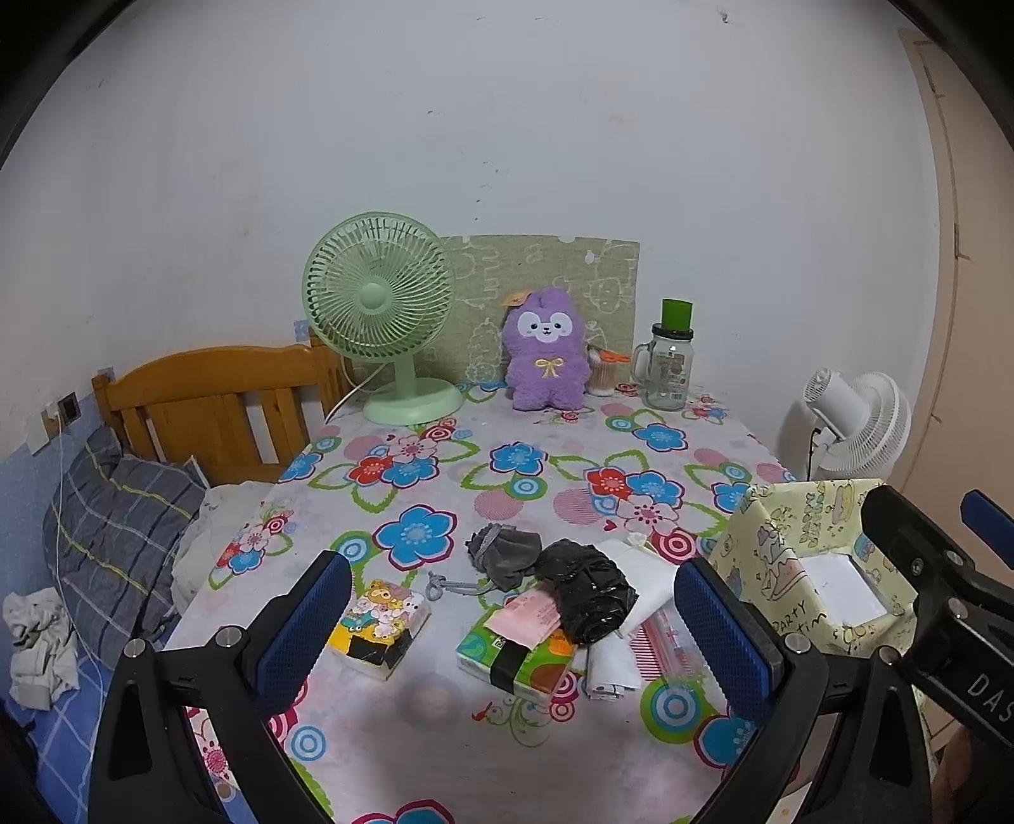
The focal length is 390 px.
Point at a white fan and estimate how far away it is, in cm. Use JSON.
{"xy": [843, 404], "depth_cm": 59.2}
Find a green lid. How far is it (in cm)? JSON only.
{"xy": [673, 310], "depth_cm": 56.8}
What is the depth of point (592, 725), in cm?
20.3
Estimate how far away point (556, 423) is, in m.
0.594
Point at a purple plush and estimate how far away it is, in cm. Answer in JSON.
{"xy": [544, 333], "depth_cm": 62.2}
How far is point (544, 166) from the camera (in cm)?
56.9
